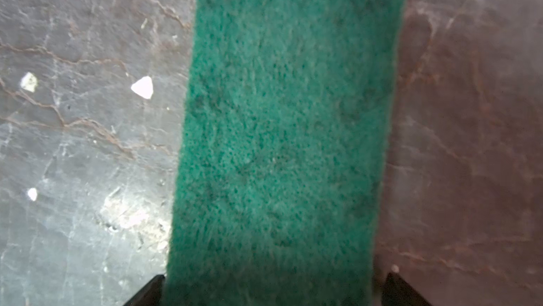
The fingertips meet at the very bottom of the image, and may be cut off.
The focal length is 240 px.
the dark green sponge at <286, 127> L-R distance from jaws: right by 0.6 centimeters
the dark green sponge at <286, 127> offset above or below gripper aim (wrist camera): up by 6.0 centimeters
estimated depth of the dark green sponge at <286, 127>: 7.8 centimeters
